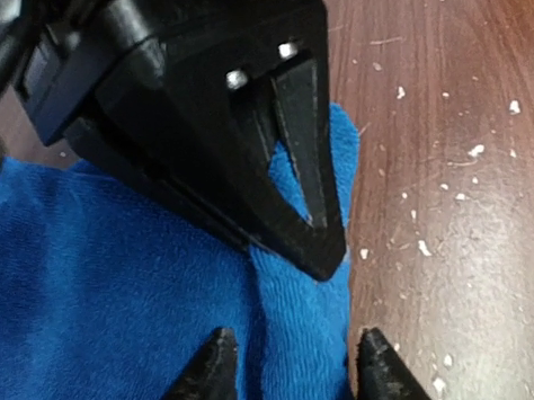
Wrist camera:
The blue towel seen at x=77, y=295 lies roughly 0.083m from the fingertips.
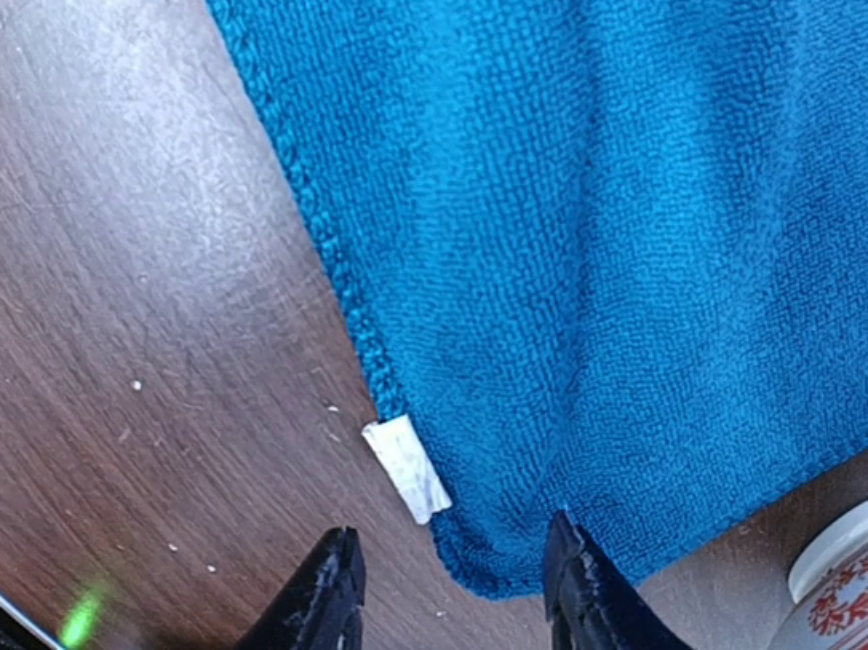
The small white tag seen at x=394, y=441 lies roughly 0.025m from the fingertips.
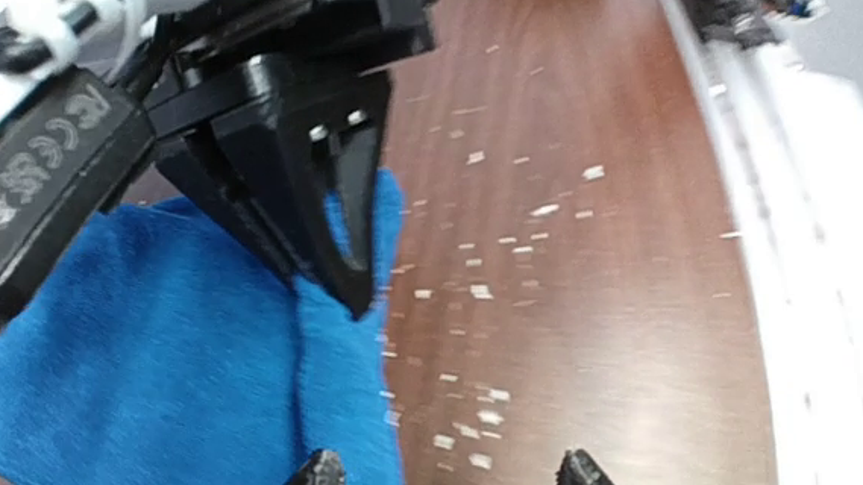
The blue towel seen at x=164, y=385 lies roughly 0.117m from the fingertips.
